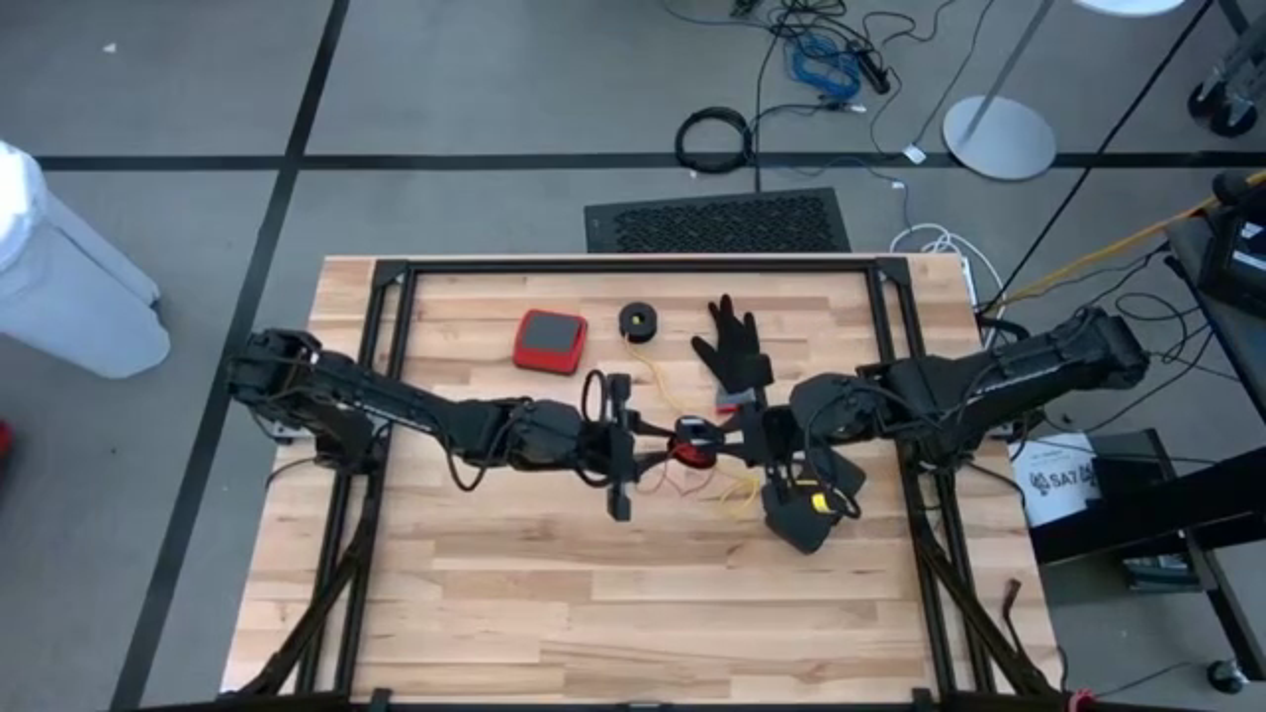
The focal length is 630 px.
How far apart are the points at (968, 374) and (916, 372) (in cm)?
5.3
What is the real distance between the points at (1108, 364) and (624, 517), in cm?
55.8
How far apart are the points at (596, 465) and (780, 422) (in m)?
0.218
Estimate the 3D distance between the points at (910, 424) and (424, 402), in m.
0.527
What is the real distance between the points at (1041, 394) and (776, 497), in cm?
36.4
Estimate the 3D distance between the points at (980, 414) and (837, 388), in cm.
35.4
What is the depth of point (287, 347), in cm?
69.4
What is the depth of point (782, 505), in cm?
71.1
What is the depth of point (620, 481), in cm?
78.3
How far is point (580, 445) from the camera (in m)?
0.760
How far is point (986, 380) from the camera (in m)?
0.654
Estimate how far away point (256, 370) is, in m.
0.670
